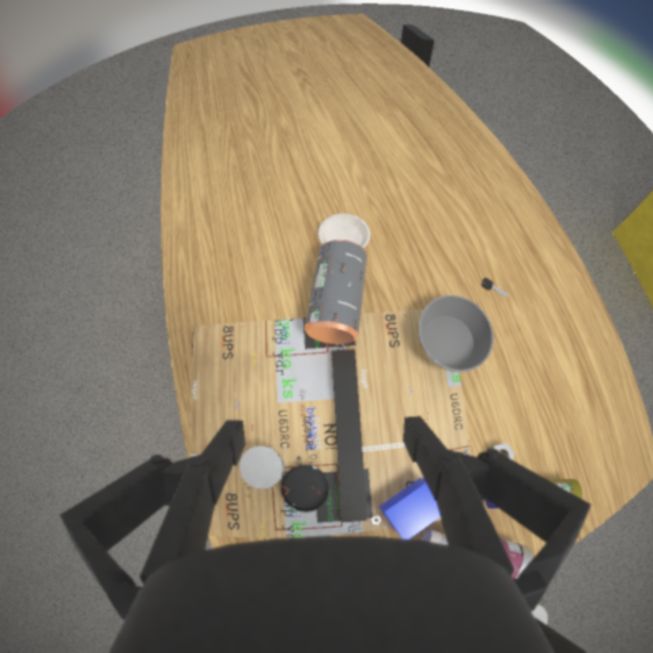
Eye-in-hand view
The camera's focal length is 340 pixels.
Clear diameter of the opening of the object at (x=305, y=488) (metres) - 0.054 m
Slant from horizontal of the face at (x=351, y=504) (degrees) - 0°
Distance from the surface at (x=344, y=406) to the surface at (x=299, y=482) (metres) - 0.107 m
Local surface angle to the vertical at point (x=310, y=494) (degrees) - 90°
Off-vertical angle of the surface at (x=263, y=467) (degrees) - 90°
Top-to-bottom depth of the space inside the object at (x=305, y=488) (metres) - 0.010 m
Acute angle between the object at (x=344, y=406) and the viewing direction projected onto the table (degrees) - 3°
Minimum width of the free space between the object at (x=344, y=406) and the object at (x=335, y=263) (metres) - 0.008 m
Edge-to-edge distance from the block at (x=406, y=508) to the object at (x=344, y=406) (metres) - 0.016 m
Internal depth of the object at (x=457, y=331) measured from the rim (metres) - 0.036 m
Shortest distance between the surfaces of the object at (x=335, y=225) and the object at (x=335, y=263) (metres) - 0.008 m
